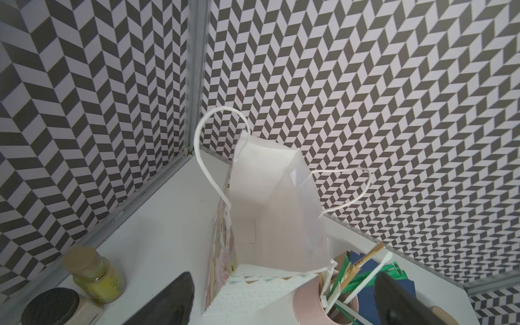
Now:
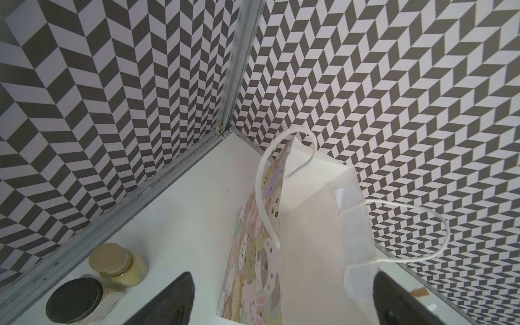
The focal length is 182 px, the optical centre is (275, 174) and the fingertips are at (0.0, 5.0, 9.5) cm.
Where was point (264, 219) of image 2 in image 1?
[219, 193]
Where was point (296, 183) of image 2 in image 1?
[258, 175]
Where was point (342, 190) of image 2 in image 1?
[295, 171]
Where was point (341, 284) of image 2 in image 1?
[303, 243]
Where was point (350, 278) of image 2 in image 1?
[308, 236]
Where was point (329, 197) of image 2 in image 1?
[287, 180]
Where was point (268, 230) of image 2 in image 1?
[224, 199]
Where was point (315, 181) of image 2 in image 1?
[274, 170]
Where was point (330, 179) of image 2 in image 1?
[285, 165]
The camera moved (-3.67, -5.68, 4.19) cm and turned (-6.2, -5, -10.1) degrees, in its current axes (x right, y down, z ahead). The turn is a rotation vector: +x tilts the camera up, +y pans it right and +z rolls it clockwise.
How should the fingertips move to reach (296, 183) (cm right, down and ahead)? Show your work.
Match in image 1: (258, 175)
Lens distortion: small
With the camera's turn undone = (258, 175) rotated by (6.2, 5, 10.1) degrees = (276, 154)
Parallax in y = 154 − 183 = -29 px
Pixels from centre = 154 − 174 = -20 px
Depth = (focal length × move down − pixels from centre × move ahead) ÷ parallax = (182 × (-5.68) − (-20) × 4.19) ÷ (-29) = (-1033.76 − (-83.8)) ÷ (-29) = -949.96 ÷ (-29) = 32.8 cm
Right of the camera ≈ 3.8 cm
Down from the camera ≈ 1.4 cm
From the fingertips = (right, down, depth) − fingertips = (3.8, 1.4, 32.8) − (0.0, 5.0, 9.5) = (3.8, -3.6, 23.3) cm
Between the fingers? no
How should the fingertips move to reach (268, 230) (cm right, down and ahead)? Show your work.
Match in image 1: (224, 199)
Lens distortion: small
With the camera's turn undone = (224, 199) rotated by (6.2, 5, 10.1) degrees = (239, 171)
Parallax in y = 171 − 230 = -59 px
Pixels from centre = 171 − 174 = -3 px
Depth = (focal length × move down − pixels from centre × move ahead) ÷ parallax = (182 × (-5.68) − (-3) × 4.19) ÷ (-59) = (-1033.76 − (-12.57)) ÷ (-59) = -1021.19 ÷ (-59) = 17.3 cm
Right of the camera ≈ -0.7 cm
Down from the camera ≈ 4.9 cm
From the fingertips = (right, down, depth) − fingertips = (-0.7, 4.9, 17.3) − (0.0, 5.0, 9.5) = (-0.7, -0.1, 7.8) cm
Between the fingers? no
